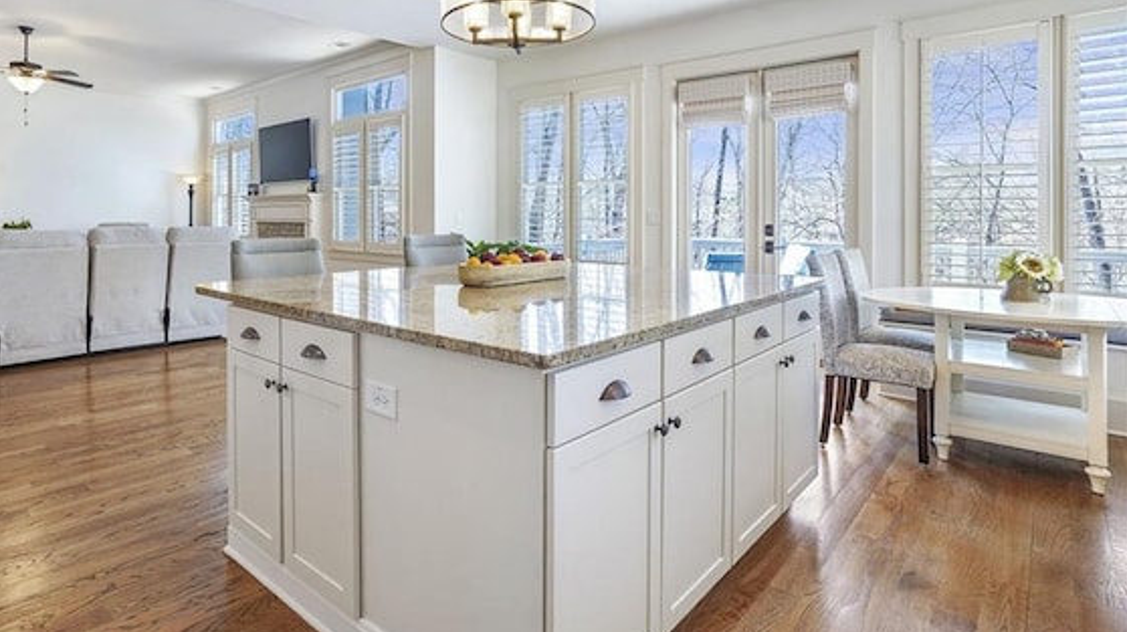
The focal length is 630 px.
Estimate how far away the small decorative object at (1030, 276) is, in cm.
301.0
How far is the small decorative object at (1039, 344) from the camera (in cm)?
297.5
